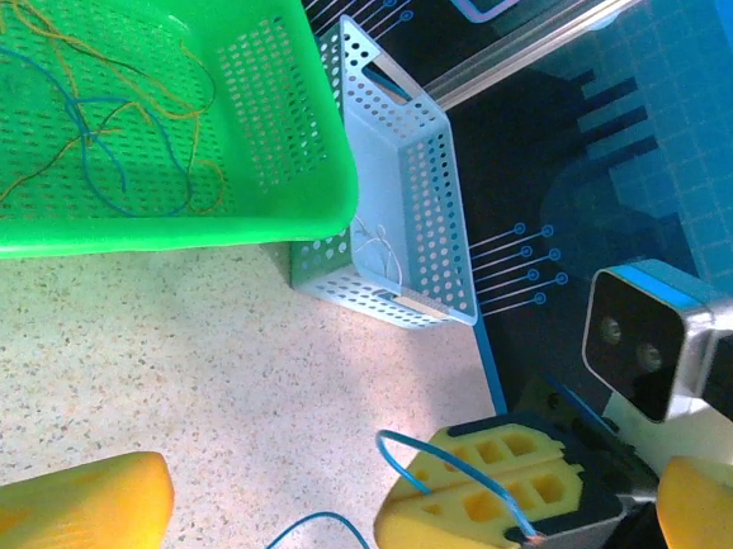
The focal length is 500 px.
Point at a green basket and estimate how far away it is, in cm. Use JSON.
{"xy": [272, 175], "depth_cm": 41.6}
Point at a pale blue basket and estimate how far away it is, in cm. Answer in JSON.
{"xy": [410, 207], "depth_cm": 64.2}
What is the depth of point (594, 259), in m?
0.69
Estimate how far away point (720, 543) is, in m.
0.08
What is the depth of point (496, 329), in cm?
77.2
